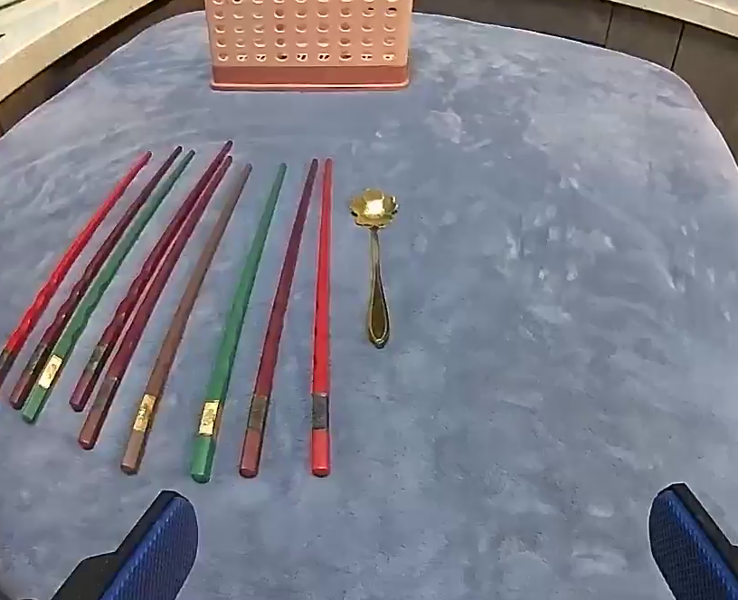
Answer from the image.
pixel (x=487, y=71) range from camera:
52.7 cm
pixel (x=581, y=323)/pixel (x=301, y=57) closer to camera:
Pixel (x=581, y=323)
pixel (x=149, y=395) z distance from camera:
25.8 cm
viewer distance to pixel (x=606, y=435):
24.5 cm
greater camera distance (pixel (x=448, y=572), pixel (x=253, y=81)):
Pixel (x=253, y=81)
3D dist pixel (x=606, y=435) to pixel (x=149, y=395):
22.2 cm
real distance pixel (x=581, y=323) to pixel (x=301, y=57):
34.1 cm
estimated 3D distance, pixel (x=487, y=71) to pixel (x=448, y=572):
47.9 cm
